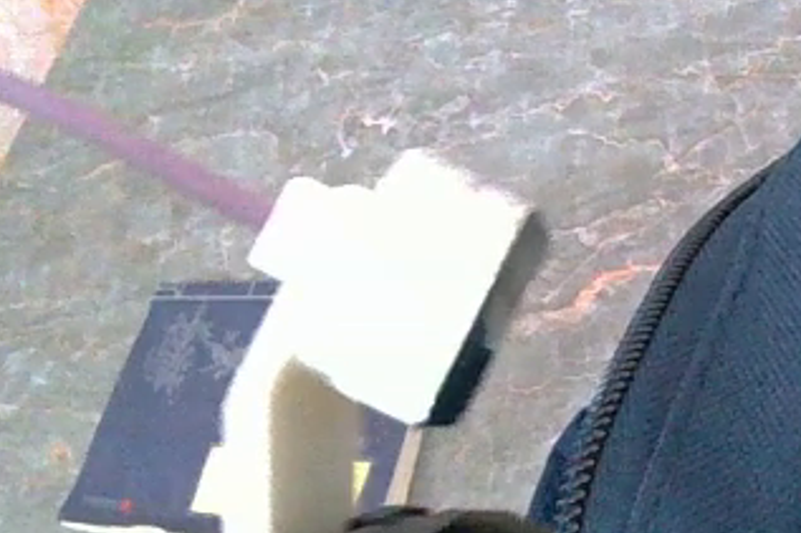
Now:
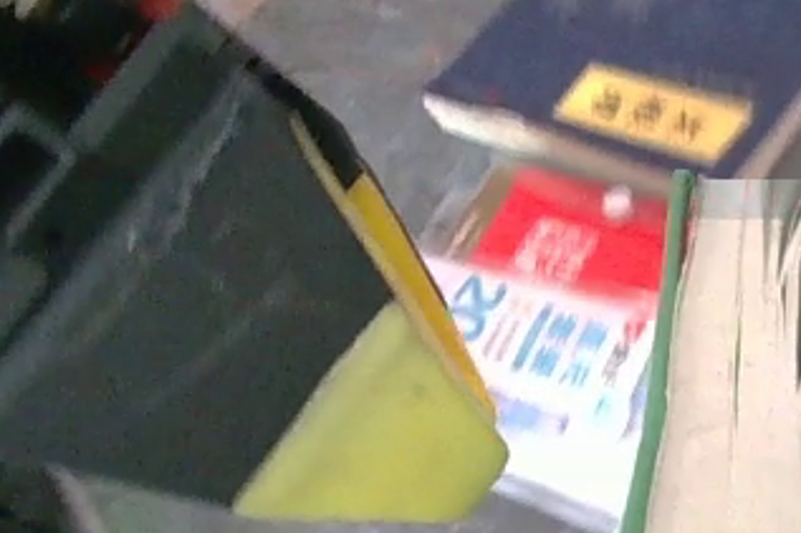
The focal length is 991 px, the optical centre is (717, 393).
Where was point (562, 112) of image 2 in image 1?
[198, 507]
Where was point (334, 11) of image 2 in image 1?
out of view
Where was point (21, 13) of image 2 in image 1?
moved
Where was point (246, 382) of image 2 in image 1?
out of view
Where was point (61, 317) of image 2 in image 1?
out of view
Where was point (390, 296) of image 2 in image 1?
moved
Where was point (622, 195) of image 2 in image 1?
out of view
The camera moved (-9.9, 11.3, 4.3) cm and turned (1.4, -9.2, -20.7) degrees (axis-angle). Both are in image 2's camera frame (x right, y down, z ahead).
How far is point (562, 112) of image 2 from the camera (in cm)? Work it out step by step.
Match in image 1: (198, 507)
Lens distortion: small
Without the rotation = (198, 507) rotated by (-1.4, 9.2, 20.7) degrees = (373, 371)
Parallax in y = 371 - 112 = 259 px
Pixels from centre = 371 - 393 = -22 px
Depth = (focal length * move down - pixels from centre * move ahead) / parallax = (991 * 11.3 - (-22) * 4.3) / 259 = (11198.3 - (-94.6)) / 259 = 11292.9 / 259 = 43.6 cm
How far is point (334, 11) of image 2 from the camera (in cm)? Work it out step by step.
Match in image 1: out of view, so can't triangulate
Estimated depth ≈ 57.7 cm
